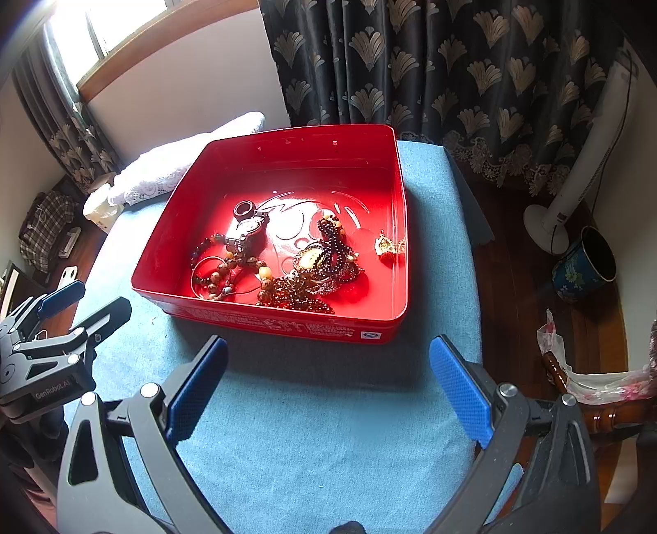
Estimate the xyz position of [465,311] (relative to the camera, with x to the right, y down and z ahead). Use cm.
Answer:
(12.7, 3.9, 20.9)

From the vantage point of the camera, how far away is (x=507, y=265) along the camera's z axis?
0.774m

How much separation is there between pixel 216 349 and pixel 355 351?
0.138m

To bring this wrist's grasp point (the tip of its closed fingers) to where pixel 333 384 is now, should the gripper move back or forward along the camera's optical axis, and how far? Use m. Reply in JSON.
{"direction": "forward", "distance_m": 0.067}

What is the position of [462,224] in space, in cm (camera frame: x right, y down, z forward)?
(14.9, -5.0, 25.3)

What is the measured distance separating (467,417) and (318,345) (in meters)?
0.158

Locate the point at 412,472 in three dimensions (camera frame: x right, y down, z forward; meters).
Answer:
(0.068, 0.165, 0.148)

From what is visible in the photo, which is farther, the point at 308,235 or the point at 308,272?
the point at 308,235

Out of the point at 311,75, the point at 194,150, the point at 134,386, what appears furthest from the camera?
the point at 311,75

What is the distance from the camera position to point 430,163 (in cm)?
30.2

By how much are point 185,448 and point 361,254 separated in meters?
0.270

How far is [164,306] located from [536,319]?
1002mm

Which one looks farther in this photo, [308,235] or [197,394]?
[308,235]

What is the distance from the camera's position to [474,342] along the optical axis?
195 millimetres

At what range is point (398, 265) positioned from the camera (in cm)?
22.0

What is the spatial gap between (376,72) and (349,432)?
0.832 m

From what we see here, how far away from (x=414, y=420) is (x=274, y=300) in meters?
0.164

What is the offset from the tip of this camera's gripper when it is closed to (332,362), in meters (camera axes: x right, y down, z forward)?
(0.002, 0.043, 0.076)

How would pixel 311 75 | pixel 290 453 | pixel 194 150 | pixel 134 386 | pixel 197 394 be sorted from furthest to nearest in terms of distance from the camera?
pixel 311 75 > pixel 194 150 > pixel 134 386 > pixel 290 453 > pixel 197 394

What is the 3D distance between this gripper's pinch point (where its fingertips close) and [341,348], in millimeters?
87

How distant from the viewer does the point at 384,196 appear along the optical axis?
28.7cm

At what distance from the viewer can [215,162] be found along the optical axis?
30.8 centimetres

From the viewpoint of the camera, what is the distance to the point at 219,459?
0.165 m

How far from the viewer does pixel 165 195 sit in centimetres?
35.1

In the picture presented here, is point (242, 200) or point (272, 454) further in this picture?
point (242, 200)

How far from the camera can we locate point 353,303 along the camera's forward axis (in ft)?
0.751

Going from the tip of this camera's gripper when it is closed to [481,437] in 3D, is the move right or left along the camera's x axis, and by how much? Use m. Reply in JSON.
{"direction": "right", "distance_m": 0.047}
